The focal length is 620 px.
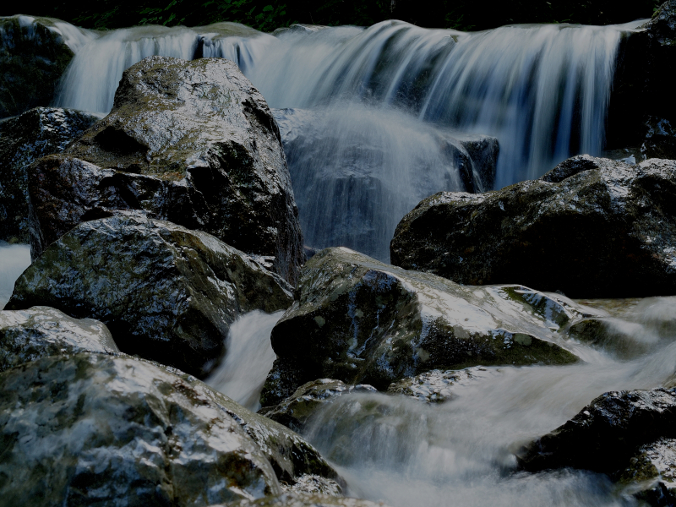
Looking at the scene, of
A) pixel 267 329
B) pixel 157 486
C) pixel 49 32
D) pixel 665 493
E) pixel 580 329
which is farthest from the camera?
pixel 49 32

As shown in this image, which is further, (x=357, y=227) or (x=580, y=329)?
(x=357, y=227)

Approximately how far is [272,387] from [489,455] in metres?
1.42

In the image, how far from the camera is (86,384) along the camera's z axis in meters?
1.55

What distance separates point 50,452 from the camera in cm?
146

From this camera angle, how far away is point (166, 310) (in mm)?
3639

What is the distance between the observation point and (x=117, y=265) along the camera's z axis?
3.72 meters

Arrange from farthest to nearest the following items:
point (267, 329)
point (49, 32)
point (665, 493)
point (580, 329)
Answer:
point (49, 32)
point (267, 329)
point (580, 329)
point (665, 493)

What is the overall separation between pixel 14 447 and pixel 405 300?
7.00 feet

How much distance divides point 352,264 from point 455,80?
23.3ft

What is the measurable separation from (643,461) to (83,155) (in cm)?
430

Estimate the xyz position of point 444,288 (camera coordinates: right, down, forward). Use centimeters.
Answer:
(61, 20, 355)

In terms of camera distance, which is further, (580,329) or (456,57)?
(456,57)

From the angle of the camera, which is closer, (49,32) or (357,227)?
(357,227)

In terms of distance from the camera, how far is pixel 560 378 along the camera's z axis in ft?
9.46

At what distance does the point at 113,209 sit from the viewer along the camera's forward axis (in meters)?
4.34

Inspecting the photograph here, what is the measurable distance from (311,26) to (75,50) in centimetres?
461

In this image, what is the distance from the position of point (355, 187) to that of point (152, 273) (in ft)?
15.2

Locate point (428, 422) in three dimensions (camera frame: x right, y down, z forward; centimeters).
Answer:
(38, 70, 257)

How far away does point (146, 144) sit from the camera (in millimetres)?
4871

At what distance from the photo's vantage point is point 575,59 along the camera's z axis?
8.98 meters

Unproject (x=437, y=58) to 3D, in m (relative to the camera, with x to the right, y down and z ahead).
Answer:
(1.63, -3.20, 10.18)

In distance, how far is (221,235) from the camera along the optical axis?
4.77 metres
